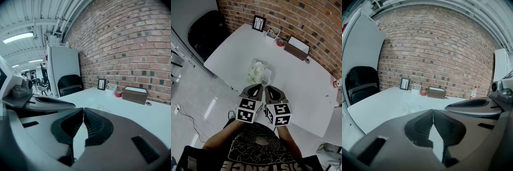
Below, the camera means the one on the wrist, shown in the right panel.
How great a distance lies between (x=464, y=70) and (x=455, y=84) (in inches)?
9.65

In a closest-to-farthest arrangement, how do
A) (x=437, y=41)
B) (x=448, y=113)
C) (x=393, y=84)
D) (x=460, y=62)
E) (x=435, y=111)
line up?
(x=448, y=113) → (x=435, y=111) → (x=437, y=41) → (x=460, y=62) → (x=393, y=84)

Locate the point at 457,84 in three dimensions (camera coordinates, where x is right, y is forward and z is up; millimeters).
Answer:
(424, 634, 11)

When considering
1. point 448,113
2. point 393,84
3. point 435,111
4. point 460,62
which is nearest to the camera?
point 448,113

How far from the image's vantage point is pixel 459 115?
5.8 centimetres

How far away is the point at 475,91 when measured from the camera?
47.7cm

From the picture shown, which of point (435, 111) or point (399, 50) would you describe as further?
point (399, 50)

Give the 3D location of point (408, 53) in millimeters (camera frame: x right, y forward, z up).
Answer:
(-243, 565, 407)

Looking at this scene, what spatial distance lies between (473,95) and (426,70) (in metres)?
0.696

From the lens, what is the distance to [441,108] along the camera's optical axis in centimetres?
38.0

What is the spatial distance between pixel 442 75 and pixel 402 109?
0.558m

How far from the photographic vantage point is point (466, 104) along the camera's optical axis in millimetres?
98

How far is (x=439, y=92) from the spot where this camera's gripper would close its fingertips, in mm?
436

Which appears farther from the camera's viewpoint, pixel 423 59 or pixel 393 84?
pixel 393 84

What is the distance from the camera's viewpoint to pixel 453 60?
0.568 metres

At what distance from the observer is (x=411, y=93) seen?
0.544m

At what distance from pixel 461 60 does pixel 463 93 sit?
1.626 ft

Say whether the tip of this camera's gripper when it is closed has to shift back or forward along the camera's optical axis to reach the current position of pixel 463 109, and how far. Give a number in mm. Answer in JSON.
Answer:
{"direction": "back", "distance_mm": 44}

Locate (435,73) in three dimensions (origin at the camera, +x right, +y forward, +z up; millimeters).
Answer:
(97, 614, 145)

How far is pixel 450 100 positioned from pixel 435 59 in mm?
536

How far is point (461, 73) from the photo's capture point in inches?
23.63

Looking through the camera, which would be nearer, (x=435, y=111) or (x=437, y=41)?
(x=435, y=111)

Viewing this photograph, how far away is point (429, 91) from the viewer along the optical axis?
1.744 ft

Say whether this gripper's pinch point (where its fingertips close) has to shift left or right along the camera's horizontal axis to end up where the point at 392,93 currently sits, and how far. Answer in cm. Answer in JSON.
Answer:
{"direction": "left", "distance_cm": 38.4}

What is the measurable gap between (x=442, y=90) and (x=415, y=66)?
43.3 cm

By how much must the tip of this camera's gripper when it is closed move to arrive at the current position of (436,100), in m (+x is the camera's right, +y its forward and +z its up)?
(0.071, 0.400, -0.101)

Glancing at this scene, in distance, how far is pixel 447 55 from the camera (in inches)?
21.85
